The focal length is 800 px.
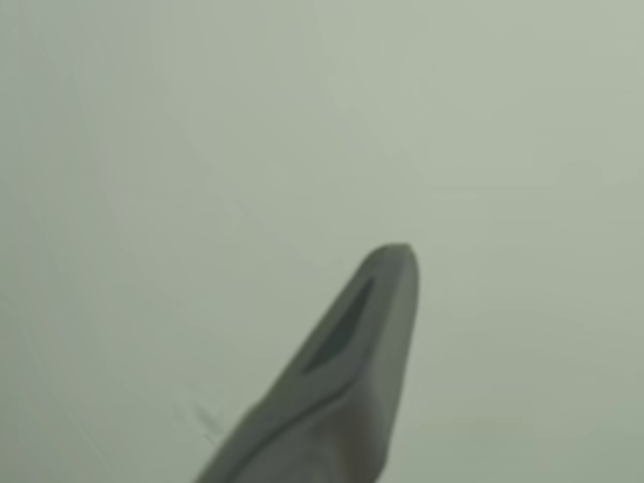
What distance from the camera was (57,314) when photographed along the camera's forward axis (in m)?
0.888

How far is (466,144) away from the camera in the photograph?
659mm

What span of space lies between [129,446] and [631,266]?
576 mm

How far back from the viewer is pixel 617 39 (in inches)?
22.90

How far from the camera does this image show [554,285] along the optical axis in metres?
0.669

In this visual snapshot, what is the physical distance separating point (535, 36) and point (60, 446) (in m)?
0.680

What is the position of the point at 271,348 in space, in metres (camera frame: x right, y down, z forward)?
(-0.046, 0.105, 0.808)

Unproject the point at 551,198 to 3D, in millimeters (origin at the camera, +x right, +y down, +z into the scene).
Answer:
(188, -37, 645)

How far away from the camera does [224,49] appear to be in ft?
2.361

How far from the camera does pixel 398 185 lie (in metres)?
0.697

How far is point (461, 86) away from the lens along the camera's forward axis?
645 millimetres

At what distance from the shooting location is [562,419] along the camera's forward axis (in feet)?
2.339

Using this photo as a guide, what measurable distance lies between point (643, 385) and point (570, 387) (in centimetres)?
6.7

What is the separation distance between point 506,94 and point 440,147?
7.2 cm

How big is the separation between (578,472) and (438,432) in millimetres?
143

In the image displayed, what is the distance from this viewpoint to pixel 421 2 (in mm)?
637

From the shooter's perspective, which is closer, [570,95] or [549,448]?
[570,95]

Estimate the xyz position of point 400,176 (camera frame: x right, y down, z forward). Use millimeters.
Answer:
(68, -56, 693)

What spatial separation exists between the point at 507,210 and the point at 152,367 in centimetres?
41.2
